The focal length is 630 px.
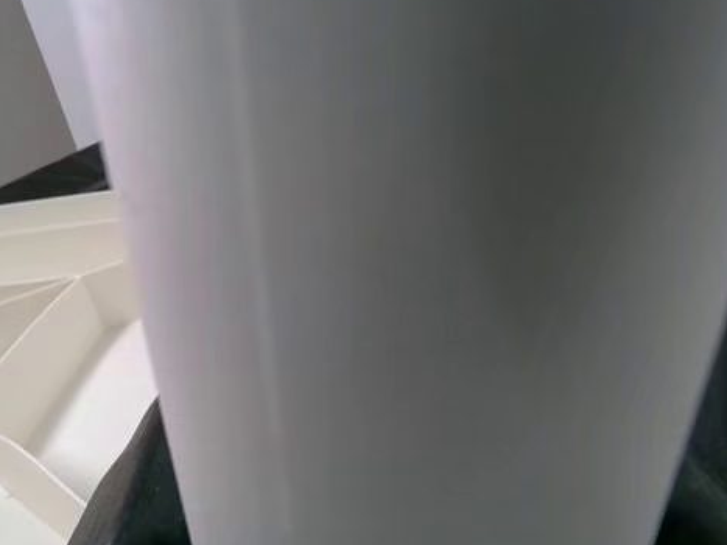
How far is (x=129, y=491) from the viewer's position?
60mm

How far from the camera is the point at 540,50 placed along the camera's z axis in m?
0.04

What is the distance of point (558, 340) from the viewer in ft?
0.16

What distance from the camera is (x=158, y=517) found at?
0.06 meters

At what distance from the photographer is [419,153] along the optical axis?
4.1 centimetres

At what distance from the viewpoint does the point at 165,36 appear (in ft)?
0.13

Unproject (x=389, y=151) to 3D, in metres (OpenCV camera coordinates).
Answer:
(0.002, -0.008, 0.041)

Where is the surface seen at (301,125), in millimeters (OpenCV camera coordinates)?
(-4, -9, 40)

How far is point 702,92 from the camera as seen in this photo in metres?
0.04

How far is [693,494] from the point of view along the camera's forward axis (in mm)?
62

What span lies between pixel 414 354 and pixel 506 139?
0.65 inches

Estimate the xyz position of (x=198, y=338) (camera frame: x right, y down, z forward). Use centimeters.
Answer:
(-1.3, 0.5, 4.9)

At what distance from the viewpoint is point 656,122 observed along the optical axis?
4.2 centimetres

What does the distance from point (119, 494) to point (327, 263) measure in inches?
1.42

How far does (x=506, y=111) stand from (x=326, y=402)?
0.081 ft
